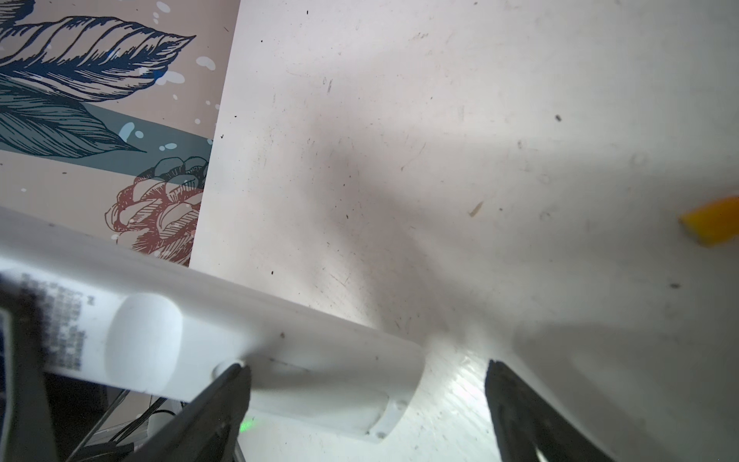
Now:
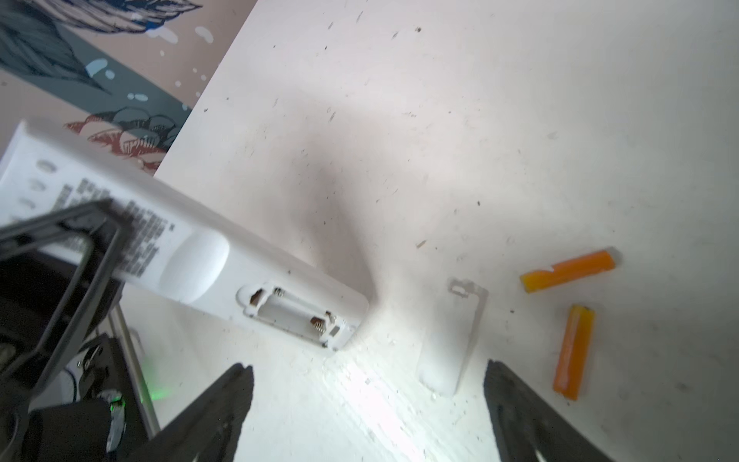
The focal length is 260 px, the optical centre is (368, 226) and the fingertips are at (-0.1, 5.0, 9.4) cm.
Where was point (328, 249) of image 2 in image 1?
[356, 247]
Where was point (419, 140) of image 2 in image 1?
[440, 64]
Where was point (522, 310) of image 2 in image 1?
[699, 280]
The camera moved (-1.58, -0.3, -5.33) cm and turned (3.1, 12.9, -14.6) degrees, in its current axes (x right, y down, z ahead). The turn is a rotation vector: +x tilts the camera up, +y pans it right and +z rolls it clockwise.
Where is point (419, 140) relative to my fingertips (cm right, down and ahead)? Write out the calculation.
In image 1: (440, 64)
Lens distortion: small
With the camera's turn undone = (440, 64) rotated by (-3.1, -12.9, 14.6) degrees = (412, 104)
Disparity in y = 104 − 140 = -36 px
Pixels from centre = 104 − 226 = -122 px
Depth = (focal length × move down − pixels from centre × move ahead) ÷ disparity = (260 × (-0.3) − (-122) × (-5.33)) ÷ (-36) = (-78 − 650.26) ÷ (-36) = -728.26 ÷ (-36) = 20.2 cm
Right of the camera ≈ 4.0 cm
Down from the camera ≈ -6.3 cm
Offset = (right, down, depth) − fingertips = (4.0, -6.3, 20.2) − (-0.1, 5.0, 9.4) = (4.1, -11.3, 10.8) cm
Between the fingers? no
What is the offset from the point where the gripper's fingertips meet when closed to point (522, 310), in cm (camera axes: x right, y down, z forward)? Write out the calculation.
In image 1: (699, 280)
Lens distortion: small
With the camera's turn undone = (699, 280) rotated by (-3.1, -12.9, 14.6) degrees = (563, 343)
Disparity in x = 563 − 522 = 41 px
Pixels from centre = 563 − 368 = 195 px
Depth = (focal length × move right − pixels from centre × move ahead) ÷ disparity = (260 × (-1.58) − 195 × (-5.33)) ÷ 41 = (-410.8 − (-1039.35)) ÷ 41 = 628.55 ÷ 41 = 15.3 cm
Right of the camera ≈ 9.1 cm
Down from the camera ≈ 4.6 cm
Offset = (right, down, depth) − fingertips = (9.1, 4.6, 15.3) − (-0.1, 5.0, 9.4) = (9.2, -0.4, 5.9) cm
Between the fingers? no
